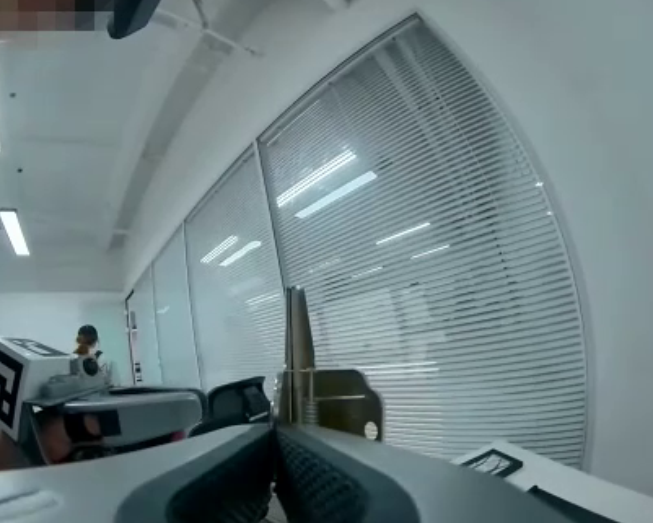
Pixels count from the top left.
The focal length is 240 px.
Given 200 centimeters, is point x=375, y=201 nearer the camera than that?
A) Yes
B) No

A)

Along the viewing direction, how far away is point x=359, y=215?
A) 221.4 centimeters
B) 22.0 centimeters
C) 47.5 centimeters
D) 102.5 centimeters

D)

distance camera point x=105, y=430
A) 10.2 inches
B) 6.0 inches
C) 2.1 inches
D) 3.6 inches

D)

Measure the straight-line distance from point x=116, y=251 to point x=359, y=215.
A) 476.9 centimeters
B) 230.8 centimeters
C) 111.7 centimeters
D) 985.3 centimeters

A)

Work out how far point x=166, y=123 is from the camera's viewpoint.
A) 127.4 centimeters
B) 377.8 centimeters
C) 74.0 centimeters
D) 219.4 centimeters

D)

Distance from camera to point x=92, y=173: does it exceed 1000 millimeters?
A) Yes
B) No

A)

